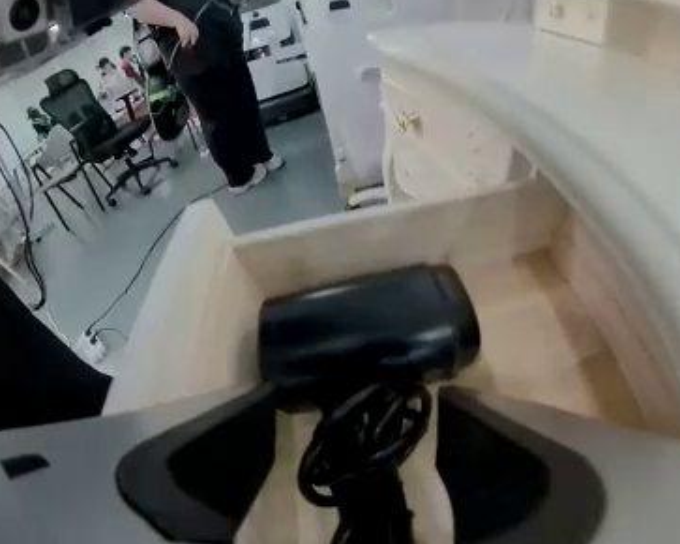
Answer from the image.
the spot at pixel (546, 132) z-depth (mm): 129
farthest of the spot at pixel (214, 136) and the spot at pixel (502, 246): spot at pixel (214, 136)
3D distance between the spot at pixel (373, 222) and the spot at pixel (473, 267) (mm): 99
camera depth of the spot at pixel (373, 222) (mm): 184
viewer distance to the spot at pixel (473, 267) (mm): 220
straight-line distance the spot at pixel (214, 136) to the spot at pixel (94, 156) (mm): 1181
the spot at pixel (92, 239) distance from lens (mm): 1579
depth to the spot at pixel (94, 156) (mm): 1538
